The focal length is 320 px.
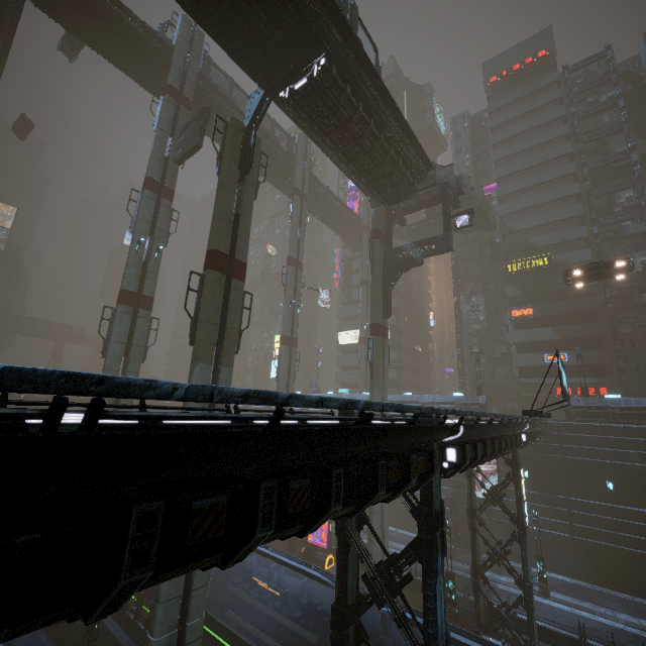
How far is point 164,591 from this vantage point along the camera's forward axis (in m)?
12.1

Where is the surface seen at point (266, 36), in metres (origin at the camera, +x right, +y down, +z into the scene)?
(-2.70, -13.80, 15.58)

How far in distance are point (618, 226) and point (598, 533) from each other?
34.4m

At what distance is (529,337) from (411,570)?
2955cm

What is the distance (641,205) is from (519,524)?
4009 cm

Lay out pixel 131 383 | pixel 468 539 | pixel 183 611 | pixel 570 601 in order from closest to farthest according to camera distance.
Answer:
pixel 131 383, pixel 183 611, pixel 570 601, pixel 468 539

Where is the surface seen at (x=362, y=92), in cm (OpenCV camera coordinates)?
(223, -1289, 1805)

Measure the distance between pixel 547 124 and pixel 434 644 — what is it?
5770 cm

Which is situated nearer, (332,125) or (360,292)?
(332,125)

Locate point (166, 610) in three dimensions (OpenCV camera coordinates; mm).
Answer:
(-5850, 10703, 12039)

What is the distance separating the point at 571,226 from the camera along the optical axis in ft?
130

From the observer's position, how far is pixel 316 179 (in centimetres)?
4372

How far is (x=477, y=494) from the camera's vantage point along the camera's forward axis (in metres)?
30.7

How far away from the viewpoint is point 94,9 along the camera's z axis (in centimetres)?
2519

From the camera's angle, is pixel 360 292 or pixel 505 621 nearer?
pixel 505 621

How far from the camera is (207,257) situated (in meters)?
15.6

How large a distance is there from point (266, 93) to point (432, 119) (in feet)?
195

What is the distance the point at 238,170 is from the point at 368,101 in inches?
336

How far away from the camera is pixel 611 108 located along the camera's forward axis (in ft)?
139

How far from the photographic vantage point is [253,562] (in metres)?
17.3

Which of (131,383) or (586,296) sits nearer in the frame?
(131,383)

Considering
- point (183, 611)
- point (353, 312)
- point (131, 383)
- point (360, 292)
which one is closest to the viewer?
point (131, 383)

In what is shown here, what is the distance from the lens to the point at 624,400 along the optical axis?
2666 centimetres
